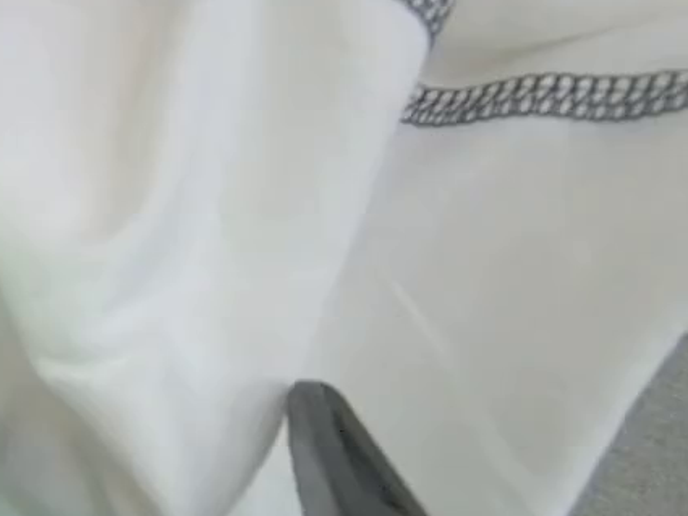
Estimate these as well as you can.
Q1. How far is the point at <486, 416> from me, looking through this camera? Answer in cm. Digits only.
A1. 13.2

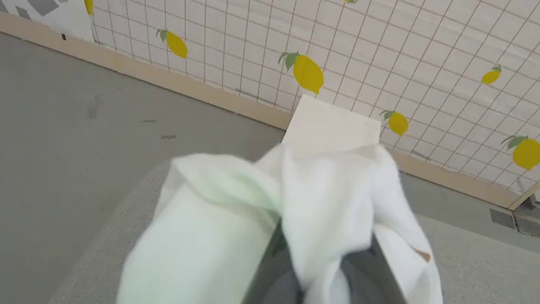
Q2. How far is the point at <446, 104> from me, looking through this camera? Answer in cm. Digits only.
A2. 80.3

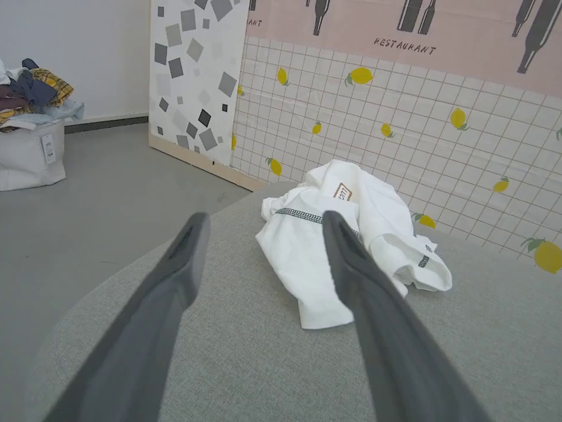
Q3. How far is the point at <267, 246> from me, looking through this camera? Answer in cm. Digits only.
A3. 33.9

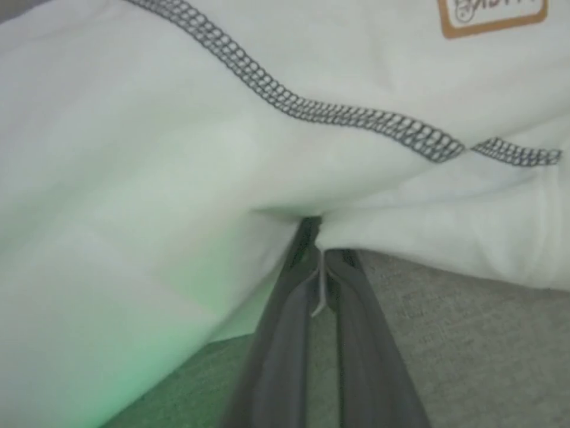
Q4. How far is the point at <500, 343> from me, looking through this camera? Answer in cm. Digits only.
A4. 7.9

